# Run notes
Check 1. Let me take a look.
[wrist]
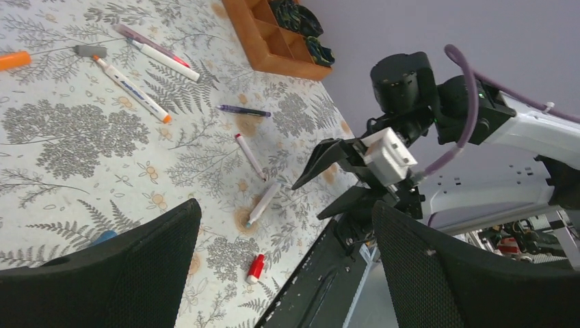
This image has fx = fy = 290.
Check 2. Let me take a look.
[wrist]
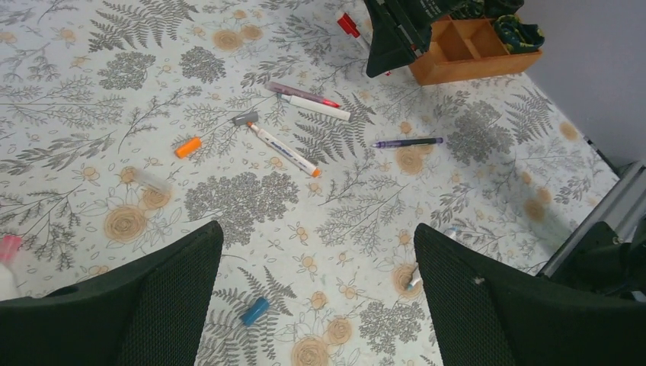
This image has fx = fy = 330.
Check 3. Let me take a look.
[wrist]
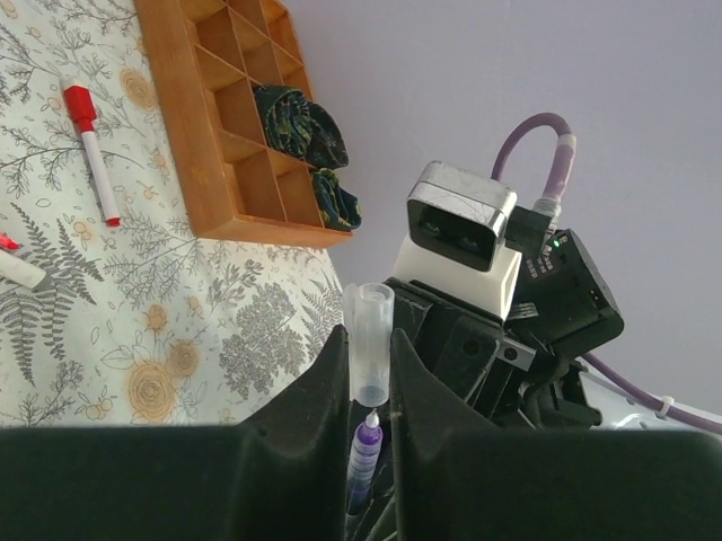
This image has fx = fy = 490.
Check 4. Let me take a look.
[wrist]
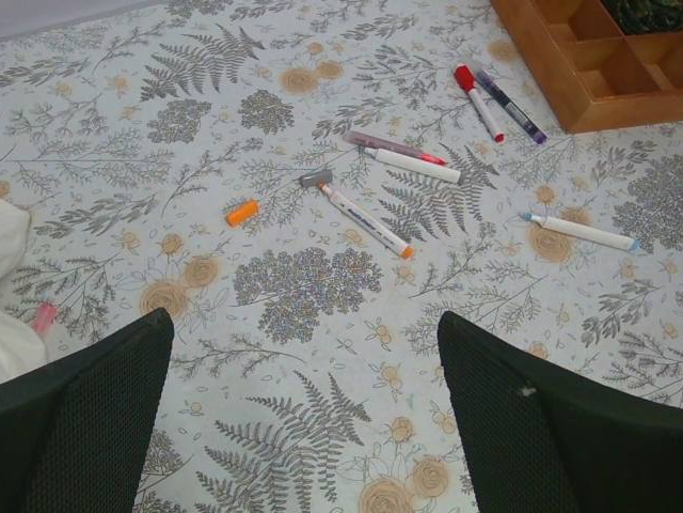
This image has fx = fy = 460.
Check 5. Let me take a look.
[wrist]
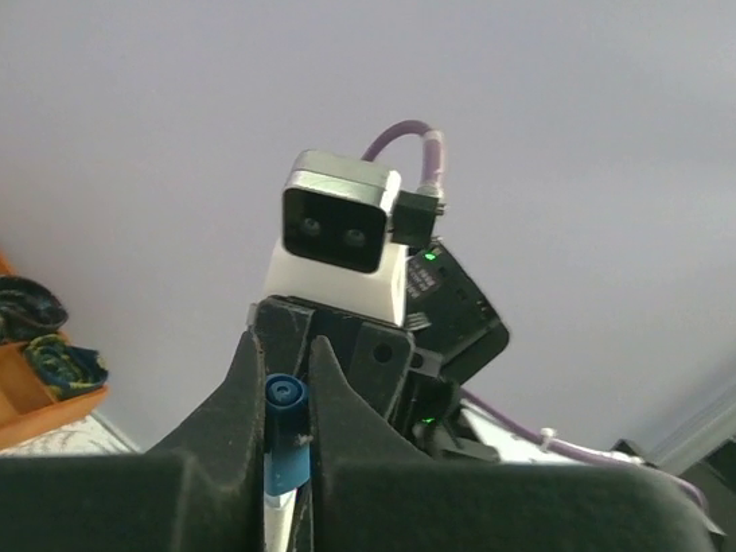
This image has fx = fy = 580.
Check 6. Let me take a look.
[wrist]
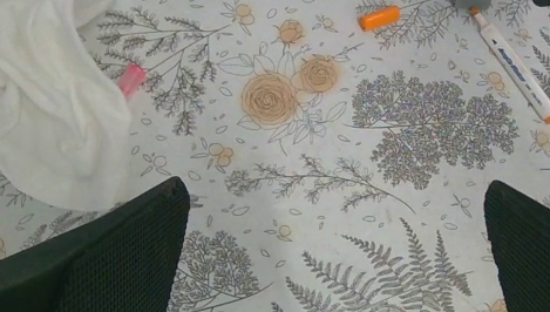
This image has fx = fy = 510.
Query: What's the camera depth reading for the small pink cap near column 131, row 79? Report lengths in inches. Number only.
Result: 13.8
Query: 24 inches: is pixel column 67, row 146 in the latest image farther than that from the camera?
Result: No
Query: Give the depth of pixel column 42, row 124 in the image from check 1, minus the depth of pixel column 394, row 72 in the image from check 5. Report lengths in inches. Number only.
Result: -15.5
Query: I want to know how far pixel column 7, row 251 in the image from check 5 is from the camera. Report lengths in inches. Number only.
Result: 27.8
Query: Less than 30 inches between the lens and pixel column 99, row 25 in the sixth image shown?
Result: Yes
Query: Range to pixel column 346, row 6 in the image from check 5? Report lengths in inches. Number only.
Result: 26.2
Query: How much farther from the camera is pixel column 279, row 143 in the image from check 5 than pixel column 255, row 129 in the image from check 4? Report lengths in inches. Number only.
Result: 8.8
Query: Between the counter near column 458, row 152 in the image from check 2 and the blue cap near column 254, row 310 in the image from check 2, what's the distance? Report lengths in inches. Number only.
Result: 14.8
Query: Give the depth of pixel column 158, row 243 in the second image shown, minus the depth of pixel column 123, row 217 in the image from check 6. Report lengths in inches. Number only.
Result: 8.8
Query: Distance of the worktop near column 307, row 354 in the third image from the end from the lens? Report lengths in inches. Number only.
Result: 14.8
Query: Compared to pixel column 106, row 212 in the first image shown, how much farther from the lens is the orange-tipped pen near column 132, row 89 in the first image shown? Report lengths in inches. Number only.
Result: 2.7
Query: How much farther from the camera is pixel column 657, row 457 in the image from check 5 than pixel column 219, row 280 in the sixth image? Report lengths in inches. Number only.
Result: 17.4
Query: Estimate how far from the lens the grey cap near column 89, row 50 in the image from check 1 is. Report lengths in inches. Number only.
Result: 13.6
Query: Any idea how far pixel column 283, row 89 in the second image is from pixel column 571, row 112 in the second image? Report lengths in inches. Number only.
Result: 22.9
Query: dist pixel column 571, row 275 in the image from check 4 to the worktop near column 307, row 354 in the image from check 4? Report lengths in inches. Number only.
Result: 10.3
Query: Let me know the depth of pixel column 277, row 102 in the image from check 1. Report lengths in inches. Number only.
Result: 23.9
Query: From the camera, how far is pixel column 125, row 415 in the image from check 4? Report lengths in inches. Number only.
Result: 4.2
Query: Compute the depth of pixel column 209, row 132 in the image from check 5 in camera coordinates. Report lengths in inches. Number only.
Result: 27.2
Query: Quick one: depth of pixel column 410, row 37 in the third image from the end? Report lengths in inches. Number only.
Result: 22.3
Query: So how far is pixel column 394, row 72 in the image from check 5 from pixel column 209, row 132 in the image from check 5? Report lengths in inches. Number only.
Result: 9.2
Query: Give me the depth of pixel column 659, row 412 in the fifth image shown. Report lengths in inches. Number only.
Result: 30.4
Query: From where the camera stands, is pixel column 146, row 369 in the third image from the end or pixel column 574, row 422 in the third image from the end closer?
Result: pixel column 574, row 422 in the third image from the end
